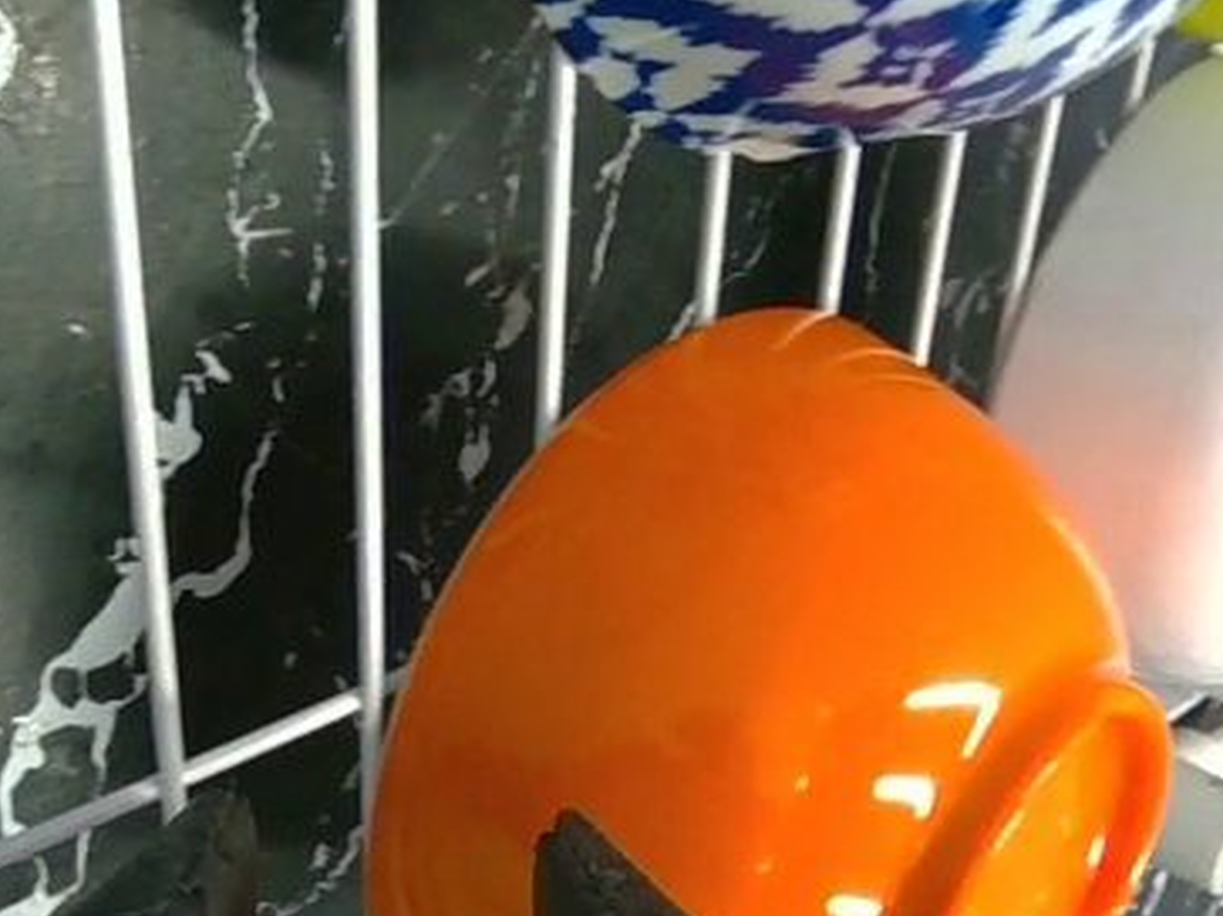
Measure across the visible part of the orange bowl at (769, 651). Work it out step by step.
True span ≈ 8.5 cm
Edges: (395, 716), (1136, 689)
Span in pixels = √((1136 − 395)² + (716 − 689)²) = 741 px
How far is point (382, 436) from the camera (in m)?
0.21
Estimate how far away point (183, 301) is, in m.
0.18
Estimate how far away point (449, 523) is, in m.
0.23
